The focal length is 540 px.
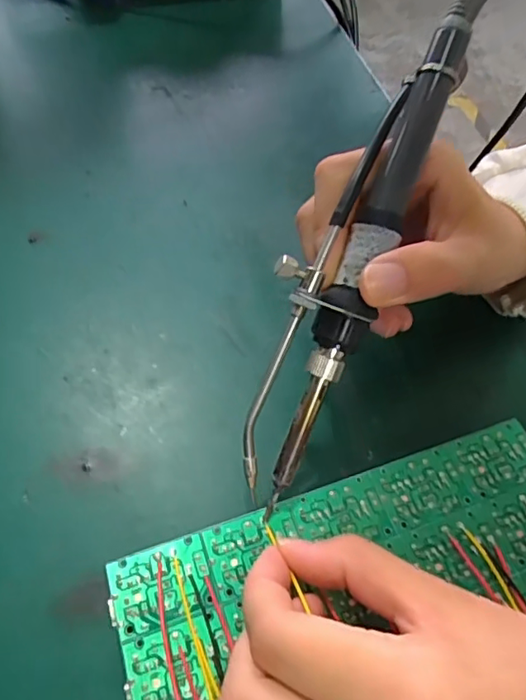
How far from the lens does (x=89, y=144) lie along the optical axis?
326 mm

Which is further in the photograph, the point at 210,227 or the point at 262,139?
the point at 262,139

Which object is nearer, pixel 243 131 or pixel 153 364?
pixel 153 364

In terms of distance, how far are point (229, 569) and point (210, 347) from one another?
4.00 inches

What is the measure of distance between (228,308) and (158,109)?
164 mm

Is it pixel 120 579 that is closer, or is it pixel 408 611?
pixel 408 611

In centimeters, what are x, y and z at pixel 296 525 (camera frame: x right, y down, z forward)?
(1.2, 6.5, 20.7)

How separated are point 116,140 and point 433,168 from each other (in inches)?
8.51

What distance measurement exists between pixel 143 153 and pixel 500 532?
27.5cm

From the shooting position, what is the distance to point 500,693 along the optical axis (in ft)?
0.450

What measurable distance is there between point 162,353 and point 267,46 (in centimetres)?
27.0

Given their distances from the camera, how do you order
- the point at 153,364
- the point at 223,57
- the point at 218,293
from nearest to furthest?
the point at 153,364, the point at 218,293, the point at 223,57

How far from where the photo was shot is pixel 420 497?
0.216 m

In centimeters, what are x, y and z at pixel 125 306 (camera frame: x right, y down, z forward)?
(-6.9, -2.2, 26.8)

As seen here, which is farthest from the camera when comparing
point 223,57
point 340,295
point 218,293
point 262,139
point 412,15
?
point 412,15

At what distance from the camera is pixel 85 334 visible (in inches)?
10.14

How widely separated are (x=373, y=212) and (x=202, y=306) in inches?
4.37

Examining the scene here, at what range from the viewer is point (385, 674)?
0.136m

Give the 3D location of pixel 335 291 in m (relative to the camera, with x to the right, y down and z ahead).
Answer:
(0.026, -0.021, 0.191)

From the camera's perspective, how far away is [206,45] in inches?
14.84

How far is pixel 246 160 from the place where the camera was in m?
0.324

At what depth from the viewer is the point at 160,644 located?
0.604ft

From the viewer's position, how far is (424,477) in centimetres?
22.0
